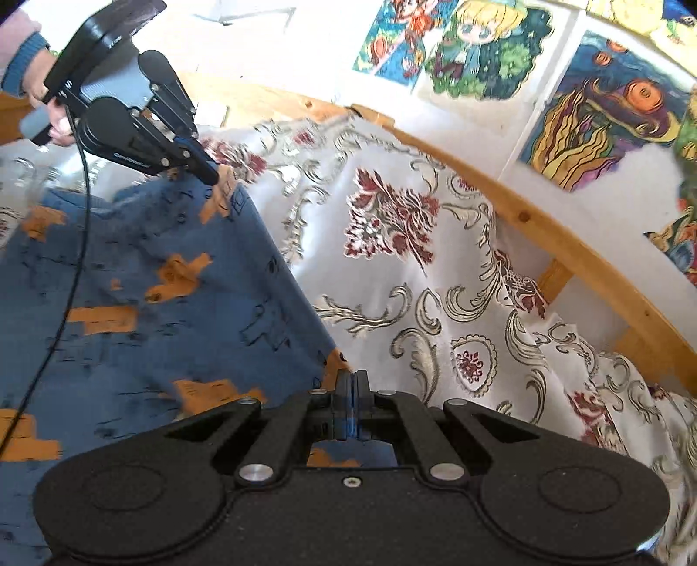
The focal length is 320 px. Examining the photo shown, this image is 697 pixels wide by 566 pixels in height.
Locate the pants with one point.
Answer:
(144, 301)

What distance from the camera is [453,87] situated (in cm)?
61.3

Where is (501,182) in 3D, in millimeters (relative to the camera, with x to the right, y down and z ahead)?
(304, -245, 593)

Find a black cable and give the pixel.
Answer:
(78,270)

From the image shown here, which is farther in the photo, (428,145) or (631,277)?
(428,145)

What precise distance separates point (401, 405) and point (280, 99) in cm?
66.0

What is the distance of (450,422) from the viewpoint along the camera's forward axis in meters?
0.081

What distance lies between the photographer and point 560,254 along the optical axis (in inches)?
19.25

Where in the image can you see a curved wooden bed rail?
(566, 244)

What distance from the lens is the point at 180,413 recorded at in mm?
200

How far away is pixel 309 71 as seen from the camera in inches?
35.57

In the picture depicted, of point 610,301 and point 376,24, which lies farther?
point 376,24

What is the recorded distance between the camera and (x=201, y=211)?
0.842 ft

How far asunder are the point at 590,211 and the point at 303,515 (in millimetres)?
659

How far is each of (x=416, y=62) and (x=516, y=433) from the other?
870 millimetres

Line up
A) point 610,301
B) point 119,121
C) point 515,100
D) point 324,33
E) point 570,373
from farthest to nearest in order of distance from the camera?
point 324,33 > point 515,100 > point 610,301 > point 570,373 > point 119,121

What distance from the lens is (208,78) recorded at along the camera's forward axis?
0.436 metres

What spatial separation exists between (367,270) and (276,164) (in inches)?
8.38

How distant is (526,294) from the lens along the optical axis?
0.439m

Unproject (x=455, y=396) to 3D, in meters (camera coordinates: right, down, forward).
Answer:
(0.098, 0.089, 0.295)

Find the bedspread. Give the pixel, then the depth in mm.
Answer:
(436,283), 393 mm
